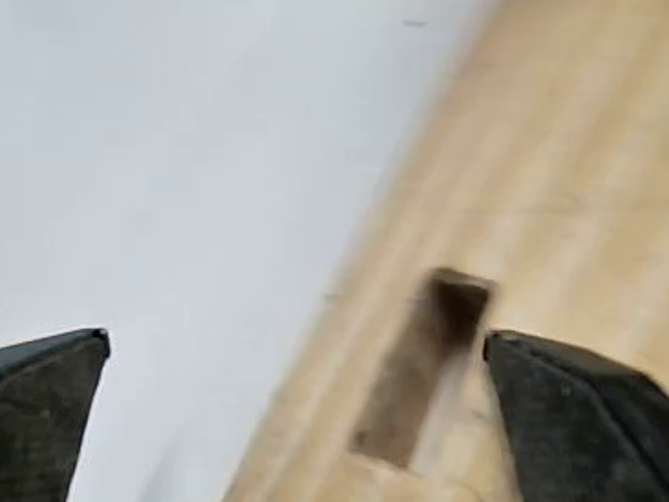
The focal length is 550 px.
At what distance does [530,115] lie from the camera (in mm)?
129

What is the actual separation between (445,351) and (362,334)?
0.053ft

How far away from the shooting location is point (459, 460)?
9.3cm

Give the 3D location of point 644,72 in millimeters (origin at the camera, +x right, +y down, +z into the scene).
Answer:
(66, -38, 128)

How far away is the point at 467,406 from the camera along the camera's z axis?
0.322 feet

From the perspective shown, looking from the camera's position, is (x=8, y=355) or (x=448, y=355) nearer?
(x=8, y=355)

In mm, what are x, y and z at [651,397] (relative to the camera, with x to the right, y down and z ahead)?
(37, 17, 68)

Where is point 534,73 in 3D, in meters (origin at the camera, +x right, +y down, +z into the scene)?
(0.045, -0.040, 0.135)

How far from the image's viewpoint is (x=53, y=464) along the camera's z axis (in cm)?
7.5

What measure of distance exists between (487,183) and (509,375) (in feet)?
0.167

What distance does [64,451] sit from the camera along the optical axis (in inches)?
3.10

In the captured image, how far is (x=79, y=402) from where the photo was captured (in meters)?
0.084

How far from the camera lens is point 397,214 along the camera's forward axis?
4.84 inches

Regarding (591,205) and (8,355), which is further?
(591,205)

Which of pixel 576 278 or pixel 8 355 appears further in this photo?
pixel 576 278

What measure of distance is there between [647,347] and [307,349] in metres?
0.059

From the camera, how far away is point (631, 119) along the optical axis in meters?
0.123

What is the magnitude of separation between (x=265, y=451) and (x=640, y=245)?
0.079 m

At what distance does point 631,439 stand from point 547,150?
75mm

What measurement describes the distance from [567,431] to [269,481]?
0.168ft

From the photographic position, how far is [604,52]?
0.134 m
